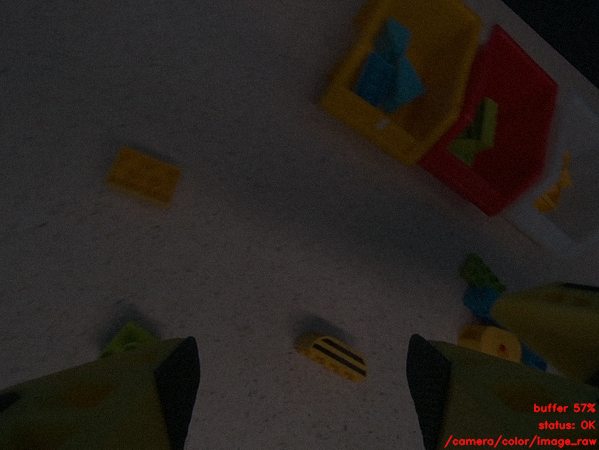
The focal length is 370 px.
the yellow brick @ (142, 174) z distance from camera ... 27.7cm.
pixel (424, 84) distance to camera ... 42.2cm.
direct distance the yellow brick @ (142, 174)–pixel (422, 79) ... 34.0cm.
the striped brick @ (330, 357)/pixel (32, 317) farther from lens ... The striped brick @ (330, 357).
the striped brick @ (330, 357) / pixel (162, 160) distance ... 21.7cm.
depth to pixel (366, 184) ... 39.0cm.
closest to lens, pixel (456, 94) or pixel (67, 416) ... Pixel (67, 416).
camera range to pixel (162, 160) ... 30.5cm.
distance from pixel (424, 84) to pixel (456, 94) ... 7.2cm.
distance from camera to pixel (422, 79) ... 43.6cm.
